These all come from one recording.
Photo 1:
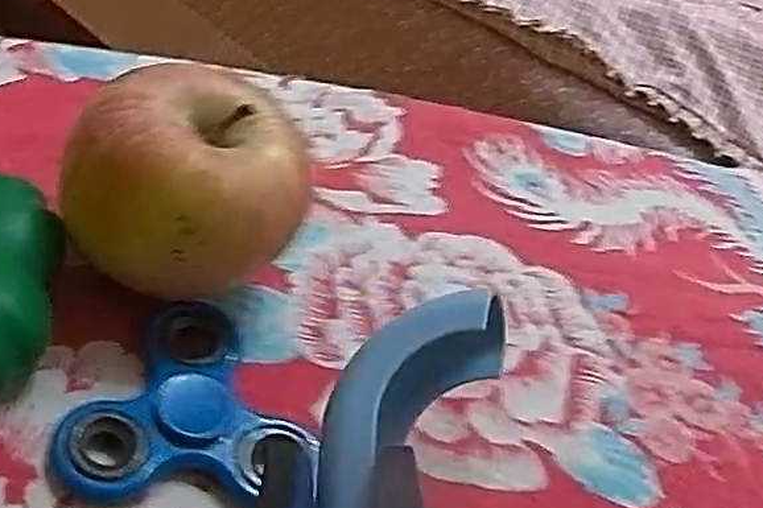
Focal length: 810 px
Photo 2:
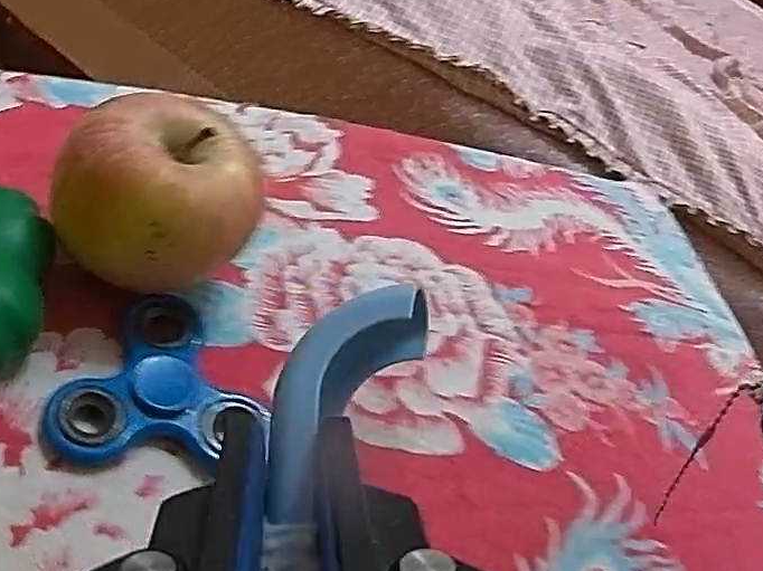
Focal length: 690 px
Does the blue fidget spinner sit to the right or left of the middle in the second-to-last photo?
Left

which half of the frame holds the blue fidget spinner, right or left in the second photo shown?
Left

